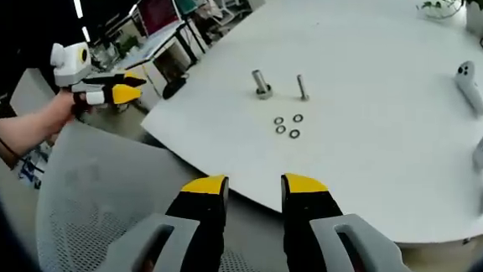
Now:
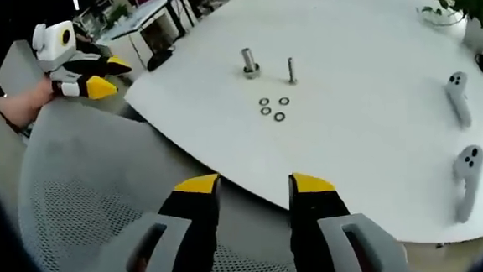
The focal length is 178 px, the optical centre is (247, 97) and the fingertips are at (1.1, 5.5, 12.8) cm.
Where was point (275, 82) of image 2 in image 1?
[288, 100]
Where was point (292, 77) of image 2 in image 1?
[303, 94]
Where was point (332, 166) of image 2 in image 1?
[348, 176]
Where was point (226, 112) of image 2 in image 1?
[242, 134]
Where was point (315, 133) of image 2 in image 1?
[330, 146]
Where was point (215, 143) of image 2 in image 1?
[234, 164]
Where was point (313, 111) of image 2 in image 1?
[326, 124]
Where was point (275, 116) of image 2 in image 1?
[290, 133]
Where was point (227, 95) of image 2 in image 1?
[242, 117]
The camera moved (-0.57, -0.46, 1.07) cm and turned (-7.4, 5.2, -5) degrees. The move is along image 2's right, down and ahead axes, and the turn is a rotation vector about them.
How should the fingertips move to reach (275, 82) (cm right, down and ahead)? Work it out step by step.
Same point in image 1: (288, 100)
Lens distortion: small
Without the rotation = (288, 100) rotated by (7.4, -5.2, 5) degrees = (272, 80)
Disparity in x = 272 - 275 = -3 px, too small to triangulate
Depth ~ 35.9 cm
Right of the camera = (x - centre x) * depth / focal length = (275 - 247) * 35.9 / 178 = 5.6 cm
Down from the camera = (y - centre y) * depth / focal length = (82 - 97) * 35.9 / 178 = -3.0 cm
From the fingertips = (right, down, depth) - fingertips = (5.6, -3.0, 35.9) - (1.1, 5.5, 12.8) = (4.5, -8.5, 23.1) cm
Between the fingers? no
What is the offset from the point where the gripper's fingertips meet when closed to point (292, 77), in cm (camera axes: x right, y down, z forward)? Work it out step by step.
Same point in image 1: (303, 94)
Lens distortion: small
Without the rotation = (303, 94) rotated by (7.4, -5.2, 5) degrees = (287, 75)
Disparity in x = 287 - 292 = -5 px, too small to triangulate
Depth ~ 33.4 cm
Right of the camera ~ 8.7 cm
Down from the camera ~ -3.8 cm
From the fingertips = (right, down, depth) - fingertips = (8.7, -3.8, 33.4) - (1.1, 5.5, 12.8) = (7.6, -9.3, 20.6) cm
Between the fingers? no
